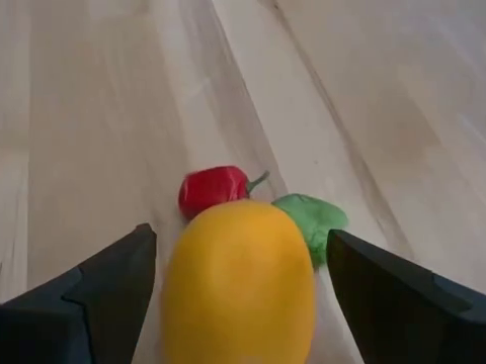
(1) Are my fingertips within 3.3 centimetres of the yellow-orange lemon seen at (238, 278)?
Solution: yes
